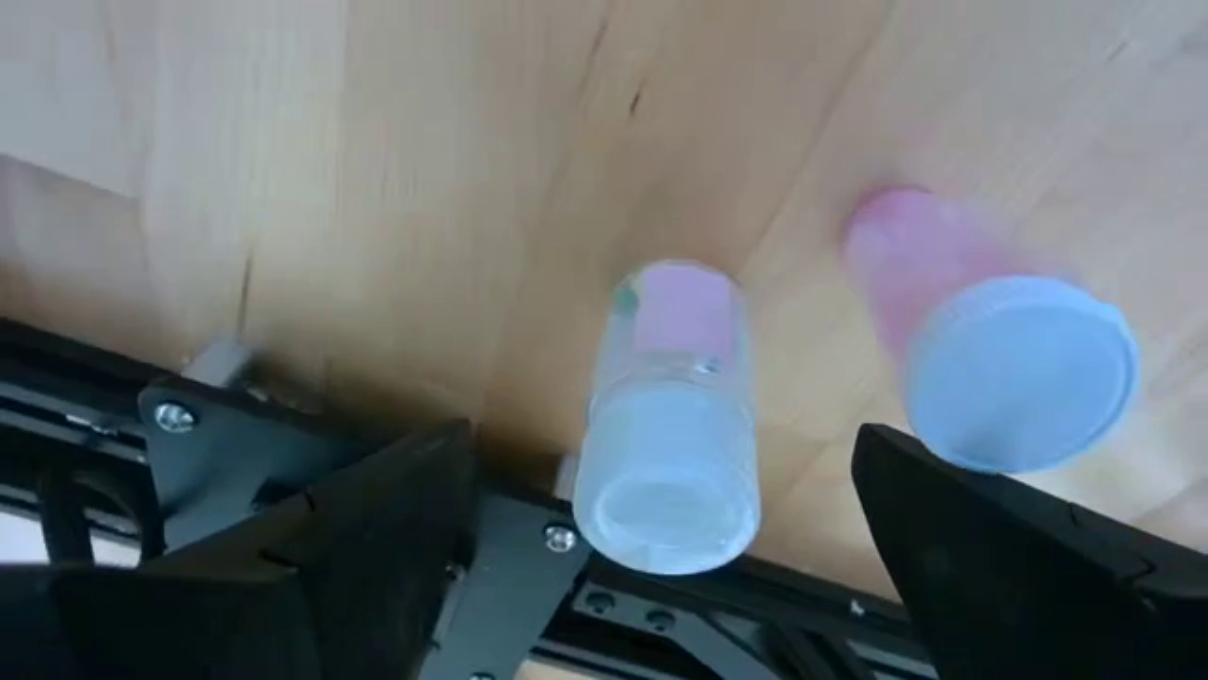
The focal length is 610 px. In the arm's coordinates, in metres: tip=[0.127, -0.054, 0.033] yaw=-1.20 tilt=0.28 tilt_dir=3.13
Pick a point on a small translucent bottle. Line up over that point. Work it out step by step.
Small translucent bottle: at (669, 475)
Where the gripper would land: (665, 452)
Offset right in the picture ≈ 0.002 m
Offset up in the picture ≈ 0.007 m (measured parallel to the ground, though from here the point appears below the landing spot)
Picture right, in the arm's axes = (cos(yaw), sin(yaw)) = (cos(-1.20), sin(-1.20)) = (0.362, -0.932)
Picture up, in the arm's axes = (-sin(yaw), cos(yaw)) = (0.932, 0.362)
Move = offset right * picture right + offset up * picture up = 0.002 * (0.362, -0.932) + 0.007 * (0.932, 0.362) = (0.007, 0.001) m
New position = tip + move = (0.127, -0.054) + (0.007, 0.001) = (0.134, -0.053) m
Distance to move = sqrt(0.007^2 + 0.001^2) = 0.007 m
Lined up to begin with (within 0.02 m)? 0.007 < 0.02, so yes
